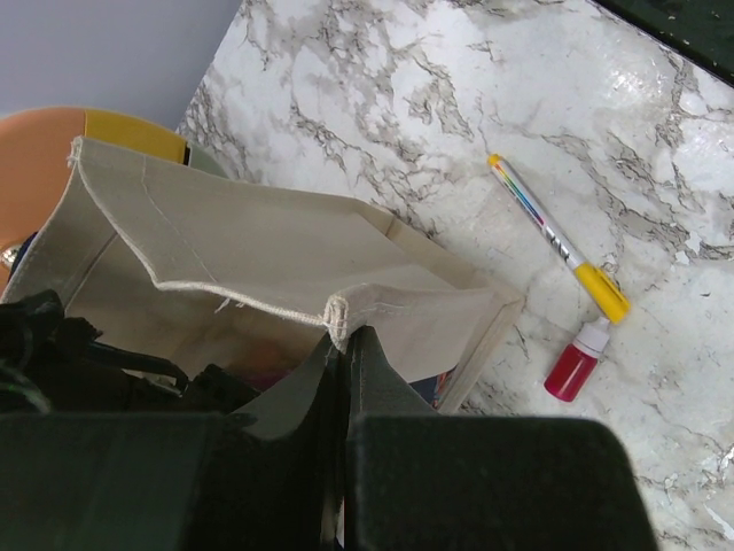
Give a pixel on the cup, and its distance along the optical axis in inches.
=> cup not visible
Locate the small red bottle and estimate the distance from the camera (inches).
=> (575, 362), 11.2 inches
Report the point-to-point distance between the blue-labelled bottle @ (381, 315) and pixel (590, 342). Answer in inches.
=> not in frame
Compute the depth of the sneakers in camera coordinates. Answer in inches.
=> not in this picture
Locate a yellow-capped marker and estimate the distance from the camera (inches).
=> (559, 241), 11.7 inches
